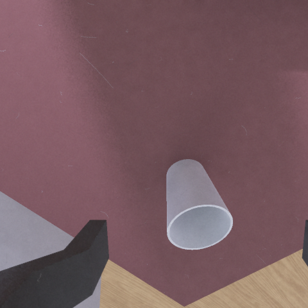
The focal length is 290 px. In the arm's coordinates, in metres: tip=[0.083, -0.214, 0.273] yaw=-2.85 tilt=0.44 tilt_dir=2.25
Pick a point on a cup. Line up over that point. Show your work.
Cup: pixel (190, 195)
Where the gripper would land: (158, 72)
Error right in the picture ≈ 0.024 m
Error up in the picture ≈ -0.128 m
Picture right, in the arm's axes = (cos(yaw), sin(yaw)) = (cos(-2.85), sin(-2.85)) = (-0.958, -0.287)
Picture up, in the arm's axes = (-sin(yaw), cos(yaw)) = (0.287, -0.958)
Move = error right · picture right + error up · picture up = 0.024 · (-0.958, -0.287) + (-0.128) · (0.287, -0.958) = (-0.060, 0.116) m
New position = tip + move = (0.083, -0.214) + (-0.060, 0.116) = (0.023, -0.098) m
Distance to move = √((-0.060)² + 0.116²) = 0.131 m
Lined up before the move (within 0.02 m)? 0.131 ≥ 0.02, so no
